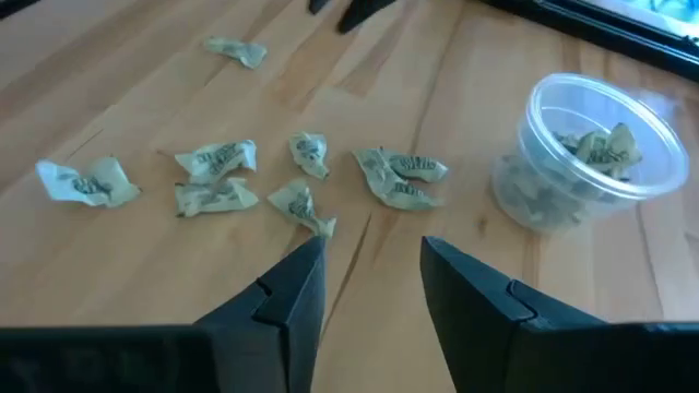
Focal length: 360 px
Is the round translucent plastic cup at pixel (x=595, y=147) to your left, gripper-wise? no
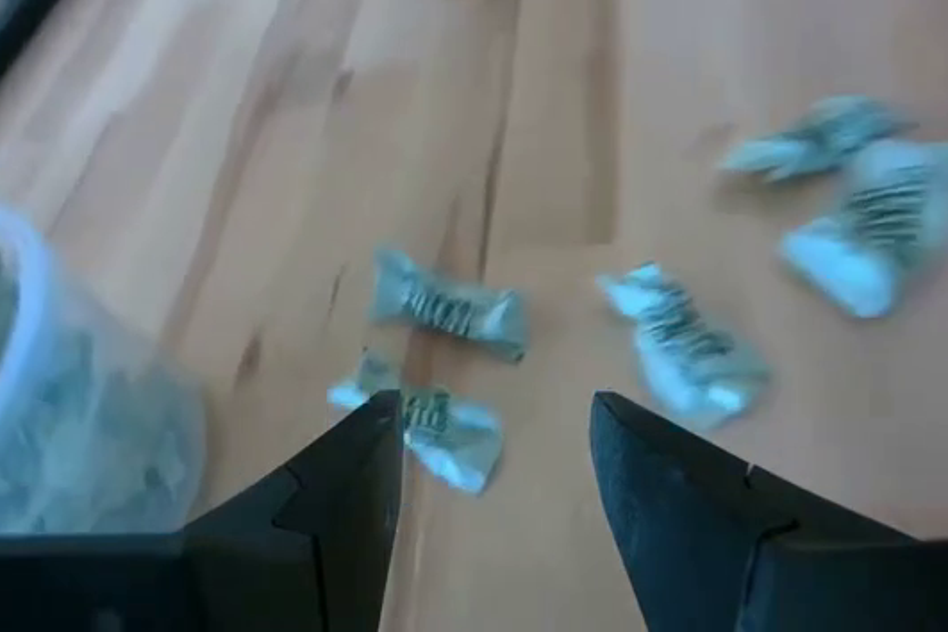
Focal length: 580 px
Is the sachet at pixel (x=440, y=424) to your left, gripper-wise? yes
